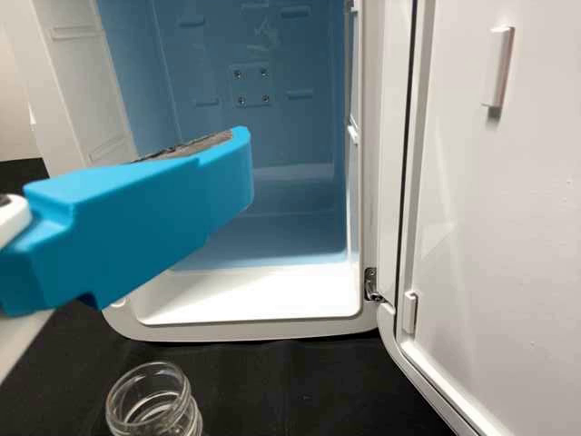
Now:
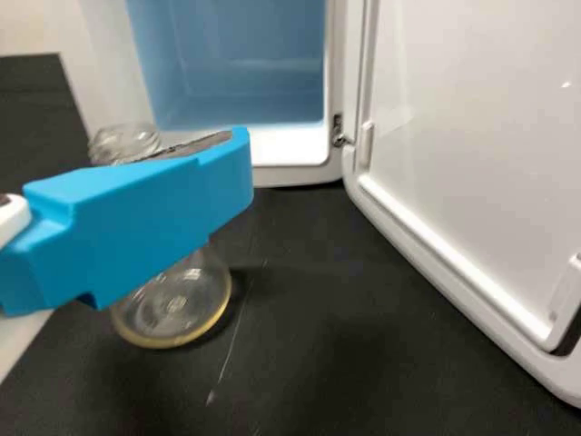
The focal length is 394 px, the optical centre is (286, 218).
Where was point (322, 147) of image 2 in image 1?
[350, 289]
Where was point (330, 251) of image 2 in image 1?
out of view
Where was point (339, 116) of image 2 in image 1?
[372, 269]
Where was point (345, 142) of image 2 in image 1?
[382, 300]
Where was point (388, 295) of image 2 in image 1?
out of view
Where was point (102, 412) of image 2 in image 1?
out of view
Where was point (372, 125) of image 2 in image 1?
[416, 297]
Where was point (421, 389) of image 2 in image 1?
out of view
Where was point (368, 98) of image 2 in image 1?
[410, 267]
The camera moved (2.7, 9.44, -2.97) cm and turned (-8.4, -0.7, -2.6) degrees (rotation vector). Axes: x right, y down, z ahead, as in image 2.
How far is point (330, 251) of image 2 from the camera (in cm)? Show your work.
Same point in image 1: out of view, so can't triangulate
Depth ≈ 33.8 cm
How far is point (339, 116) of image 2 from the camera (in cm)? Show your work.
Same point in image 1: (372, 269)
Lens distortion: small
Without the rotation = (372, 269) rotated by (8.4, 0.7, 2.6) degrees = (375, 215)
Parallax in y = 215 − 116 = 99 px
Pixels from centre = 215 − 218 = -3 px
Depth = (focal length × move down − pixels from centre × move ahead) / parallax = (394 × 9.44 − (-3) × (-2.97)) / 99 = (3719.36 − 8.91) / 99 = 3710.45 / 99 = 37.5 cm
